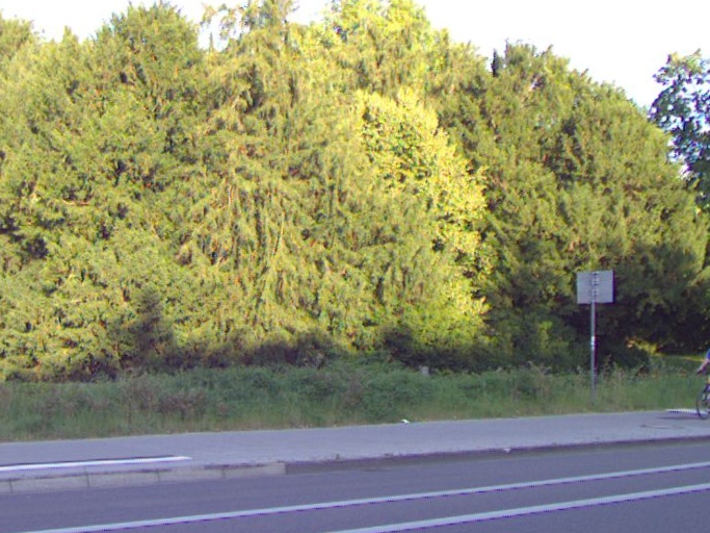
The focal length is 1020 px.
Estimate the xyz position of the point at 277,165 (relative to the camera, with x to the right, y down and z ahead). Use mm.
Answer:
(-3372, -4143, 43983)

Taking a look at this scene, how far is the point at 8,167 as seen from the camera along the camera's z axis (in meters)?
38.2

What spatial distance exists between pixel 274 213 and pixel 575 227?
1349 centimetres

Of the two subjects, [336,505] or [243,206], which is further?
[243,206]

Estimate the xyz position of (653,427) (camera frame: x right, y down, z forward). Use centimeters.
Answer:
(528, 283, 1986)

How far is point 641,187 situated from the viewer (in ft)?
159

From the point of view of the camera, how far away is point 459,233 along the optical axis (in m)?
46.7

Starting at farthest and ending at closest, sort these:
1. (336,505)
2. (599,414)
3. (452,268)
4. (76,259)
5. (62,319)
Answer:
(452,268) > (62,319) > (76,259) > (599,414) > (336,505)

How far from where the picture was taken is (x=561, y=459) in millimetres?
15106

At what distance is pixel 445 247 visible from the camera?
43.2 metres

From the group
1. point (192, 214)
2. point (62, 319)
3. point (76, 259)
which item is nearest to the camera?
point (76, 259)

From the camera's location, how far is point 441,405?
23.1 meters

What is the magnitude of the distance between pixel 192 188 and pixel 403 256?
8.69 meters

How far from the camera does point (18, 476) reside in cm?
1138

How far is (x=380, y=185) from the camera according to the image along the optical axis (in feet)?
142

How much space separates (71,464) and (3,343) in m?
30.2

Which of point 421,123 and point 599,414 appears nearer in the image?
point 599,414

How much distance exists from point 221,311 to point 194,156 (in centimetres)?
613

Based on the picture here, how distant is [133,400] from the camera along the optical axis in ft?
61.4

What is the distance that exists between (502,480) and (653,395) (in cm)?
1733

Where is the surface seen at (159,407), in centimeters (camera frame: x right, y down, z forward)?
(-363, 252, 1875)

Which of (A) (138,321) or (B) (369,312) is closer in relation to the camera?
(A) (138,321)

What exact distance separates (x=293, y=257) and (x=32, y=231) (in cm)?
1055
